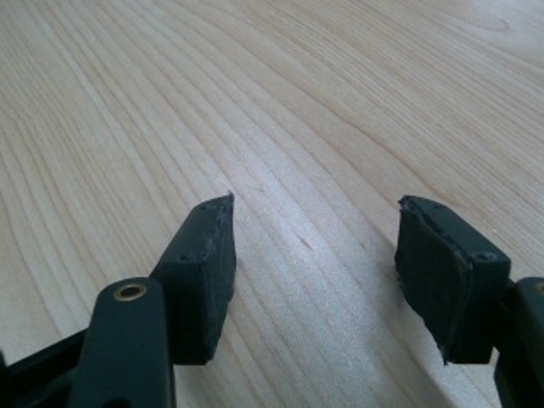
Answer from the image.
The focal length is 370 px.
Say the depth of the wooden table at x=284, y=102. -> 5.7 in
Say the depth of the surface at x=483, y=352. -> 2.7 in
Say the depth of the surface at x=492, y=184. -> 4.8 in
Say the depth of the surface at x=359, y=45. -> 6.4 in
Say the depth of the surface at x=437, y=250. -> 2.9 in
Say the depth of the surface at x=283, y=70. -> 6.1 in
